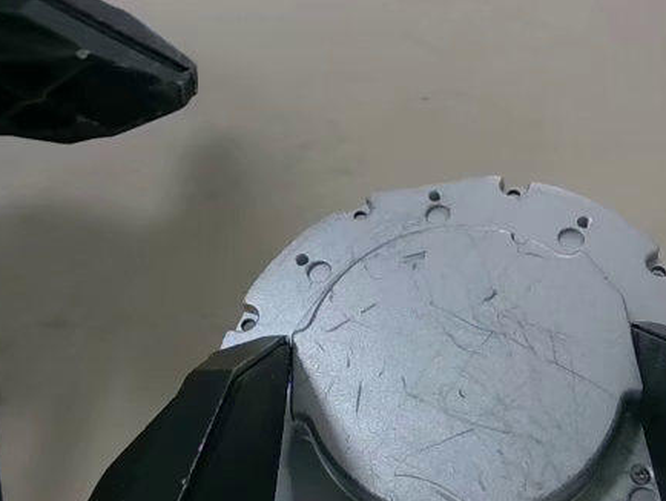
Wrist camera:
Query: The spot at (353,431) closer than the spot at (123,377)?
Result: yep
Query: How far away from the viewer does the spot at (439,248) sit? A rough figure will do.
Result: 10 cm
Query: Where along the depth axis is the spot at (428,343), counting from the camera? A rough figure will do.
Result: 10 cm
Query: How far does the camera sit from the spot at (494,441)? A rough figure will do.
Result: 9 cm
